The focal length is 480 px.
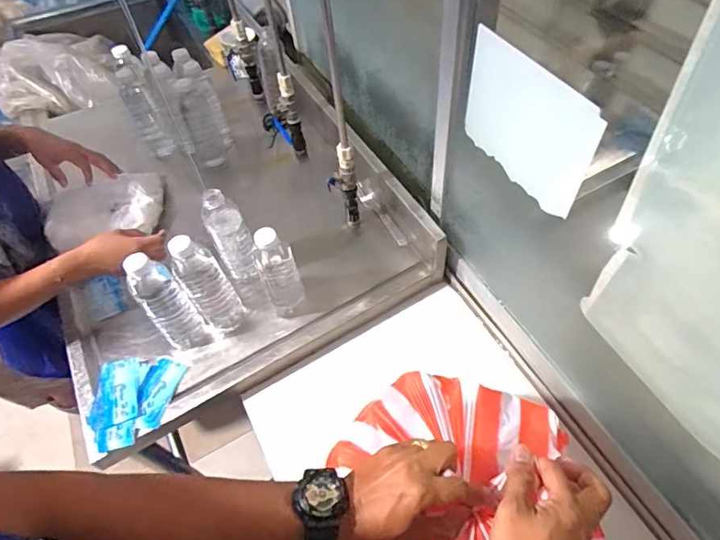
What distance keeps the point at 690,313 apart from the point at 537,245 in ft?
1.579

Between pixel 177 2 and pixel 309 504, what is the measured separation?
1476 mm

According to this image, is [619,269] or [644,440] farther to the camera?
[644,440]

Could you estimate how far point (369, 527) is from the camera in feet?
1.520

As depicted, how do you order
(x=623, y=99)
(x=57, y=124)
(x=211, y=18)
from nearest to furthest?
(x=623, y=99), (x=57, y=124), (x=211, y=18)

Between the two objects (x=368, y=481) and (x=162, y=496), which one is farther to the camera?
(x=368, y=481)

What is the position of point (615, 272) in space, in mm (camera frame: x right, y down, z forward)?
(287, 2, 514)

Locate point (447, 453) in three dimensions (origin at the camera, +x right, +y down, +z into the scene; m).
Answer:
(0.088, 0.178, 0.481)

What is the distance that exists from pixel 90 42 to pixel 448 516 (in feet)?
5.148

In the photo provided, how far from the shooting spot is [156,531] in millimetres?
419

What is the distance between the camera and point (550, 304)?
94.0 cm

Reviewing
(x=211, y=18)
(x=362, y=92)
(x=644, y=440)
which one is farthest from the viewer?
(x=211, y=18)

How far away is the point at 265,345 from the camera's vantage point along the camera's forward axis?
83.3cm

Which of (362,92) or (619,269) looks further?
(362,92)

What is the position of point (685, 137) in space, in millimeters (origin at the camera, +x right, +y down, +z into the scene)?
(268, -109, 364)

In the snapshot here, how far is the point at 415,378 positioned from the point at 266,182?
786 millimetres

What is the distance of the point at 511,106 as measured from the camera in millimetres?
559

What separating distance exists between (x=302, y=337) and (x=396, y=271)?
0.667 ft

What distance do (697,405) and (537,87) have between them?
0.385 m

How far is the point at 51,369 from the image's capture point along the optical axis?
103.4 cm

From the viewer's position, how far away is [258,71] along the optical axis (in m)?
1.141

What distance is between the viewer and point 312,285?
2.918 feet

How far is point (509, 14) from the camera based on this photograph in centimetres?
77.1
